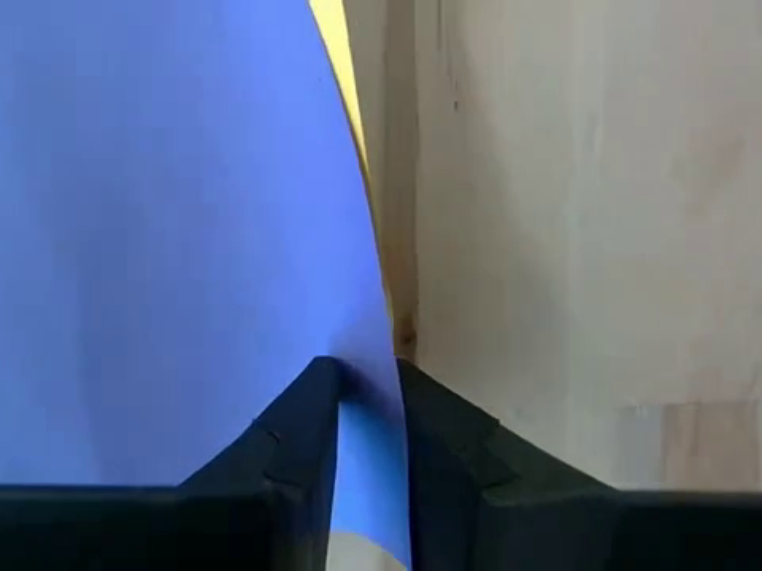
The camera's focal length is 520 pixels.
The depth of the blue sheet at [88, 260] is 4.5 inches.
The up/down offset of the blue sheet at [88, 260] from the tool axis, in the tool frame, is 0.9 inches up.
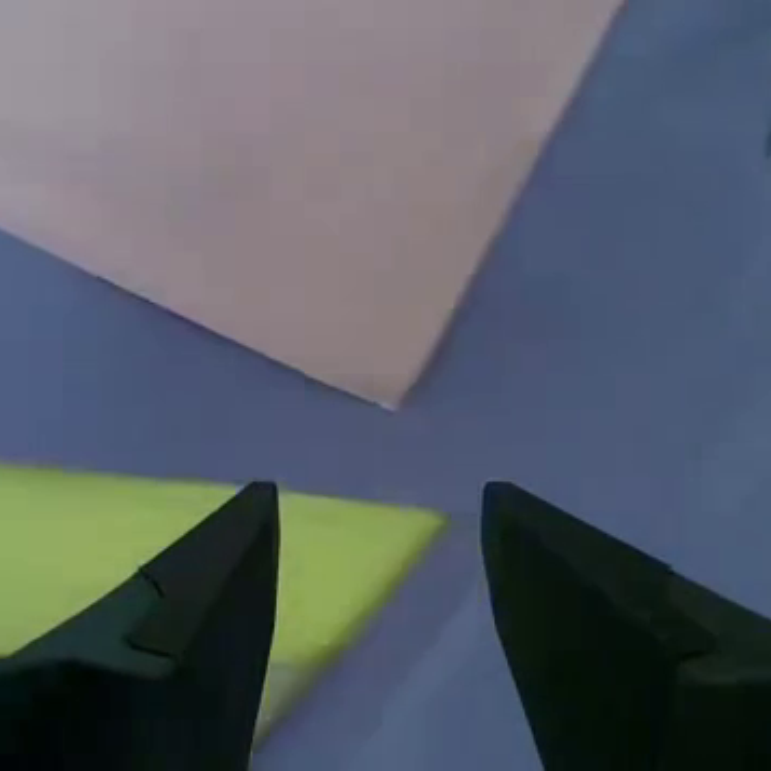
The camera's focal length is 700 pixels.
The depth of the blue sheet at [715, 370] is 7.0 inches.
